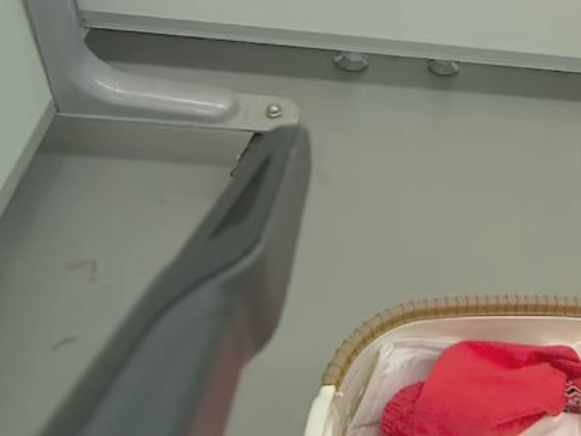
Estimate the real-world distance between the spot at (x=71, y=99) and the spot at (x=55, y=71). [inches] 1.2 in
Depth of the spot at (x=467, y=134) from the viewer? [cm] 73.6 cm
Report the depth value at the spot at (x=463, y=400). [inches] 15.6 in
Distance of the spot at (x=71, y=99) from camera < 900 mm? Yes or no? yes
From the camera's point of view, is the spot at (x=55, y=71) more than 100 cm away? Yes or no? no
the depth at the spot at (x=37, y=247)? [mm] 650 mm
